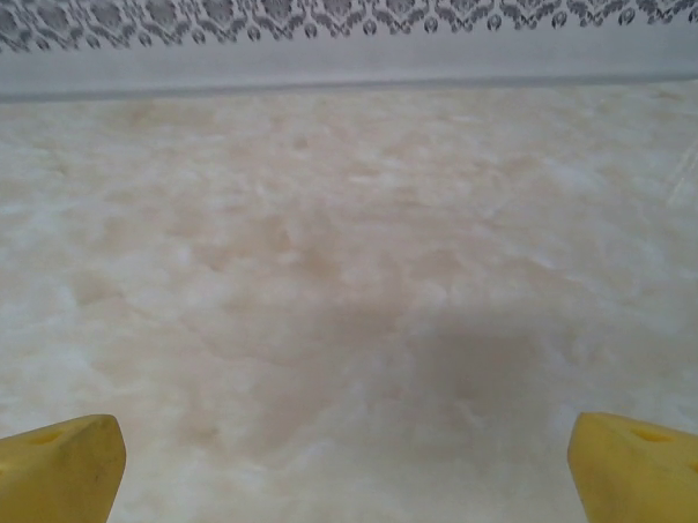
Answer this for the image: the spot at (16, 286) closer to the camera than the spot at (223, 127)?
Yes.

Depth-wise, which is further back, the spot at (619, 277) or the spot at (390, 141)? Answer in a sentence.
The more distant is the spot at (390, 141).

I'd like the distance from the camera to the spot at (54, 81). A rough figure will do. Tell me briefly.
51 centimeters or so.

Need depth of the spot at (453, 331) from the camera. A rough figure will do. Tell me briefly.
Close to 28 centimeters.

Please report the distance between the lens and the spot at (641, 304). A rough figure will do. Answer in a sentence.
It's 28 centimeters away.

